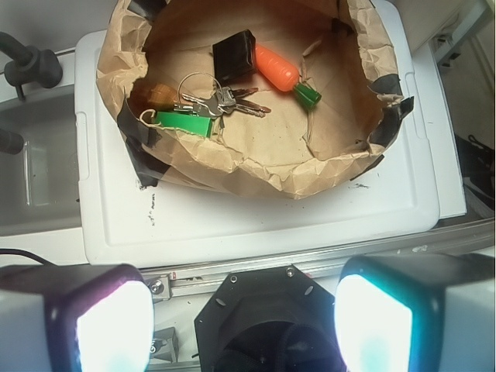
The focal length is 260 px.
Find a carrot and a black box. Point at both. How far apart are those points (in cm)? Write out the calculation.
Carrot: at (277, 67), depth ≈ 27.9 cm
Black box: at (235, 53), depth ≈ 27.5 cm
Offset in the image plane ≈ 4.8 cm
Depth offset = 27.9 - 27.5 = 0.4 cm
Distance = sqrt(offset in the image plane^2 + depth offset^2) = sqrt(4.8^2 + 0.4^2) = 4.8 cm
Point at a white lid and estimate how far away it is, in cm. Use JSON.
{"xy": [256, 217], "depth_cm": 28.7}
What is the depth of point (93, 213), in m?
0.293
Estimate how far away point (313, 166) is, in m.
0.185
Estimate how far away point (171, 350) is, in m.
0.266
